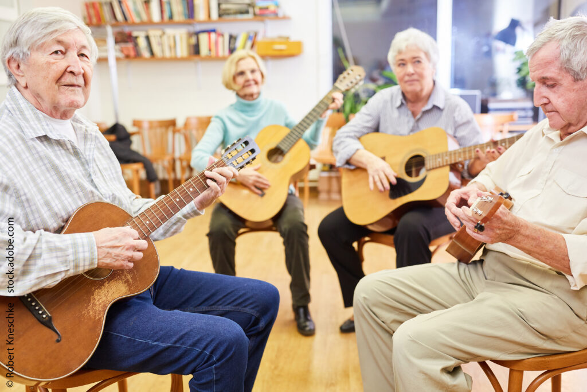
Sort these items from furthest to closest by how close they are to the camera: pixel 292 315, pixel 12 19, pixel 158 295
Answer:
pixel 12 19
pixel 292 315
pixel 158 295

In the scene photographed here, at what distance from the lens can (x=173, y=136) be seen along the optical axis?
17.6 feet

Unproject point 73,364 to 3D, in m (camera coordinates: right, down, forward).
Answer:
(-0.52, 0.40, 1.12)

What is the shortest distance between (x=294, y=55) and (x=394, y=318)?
182 inches

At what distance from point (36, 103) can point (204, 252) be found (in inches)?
92.1

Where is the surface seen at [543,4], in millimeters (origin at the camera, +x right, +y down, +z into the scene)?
(2876, -2199, 5395)

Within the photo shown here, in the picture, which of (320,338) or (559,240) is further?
(320,338)

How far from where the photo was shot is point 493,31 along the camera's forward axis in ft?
18.0

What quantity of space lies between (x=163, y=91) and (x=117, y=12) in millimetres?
1019

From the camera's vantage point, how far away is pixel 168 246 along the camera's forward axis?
3715 mm

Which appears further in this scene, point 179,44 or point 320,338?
point 179,44

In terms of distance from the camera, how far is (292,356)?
2084 mm

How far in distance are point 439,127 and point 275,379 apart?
130 centimetres

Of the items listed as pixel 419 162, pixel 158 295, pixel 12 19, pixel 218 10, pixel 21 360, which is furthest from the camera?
pixel 218 10

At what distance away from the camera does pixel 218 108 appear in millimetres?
5805

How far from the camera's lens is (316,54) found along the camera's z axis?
557cm

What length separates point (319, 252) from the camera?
347 cm

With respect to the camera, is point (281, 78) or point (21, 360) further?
point (281, 78)

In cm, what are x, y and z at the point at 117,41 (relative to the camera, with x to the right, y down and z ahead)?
(-210, -184, 558)

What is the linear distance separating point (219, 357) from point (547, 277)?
879 mm

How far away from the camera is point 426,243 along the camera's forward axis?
6.48ft

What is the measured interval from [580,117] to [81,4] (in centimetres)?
587

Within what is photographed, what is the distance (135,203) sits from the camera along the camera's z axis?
1556mm
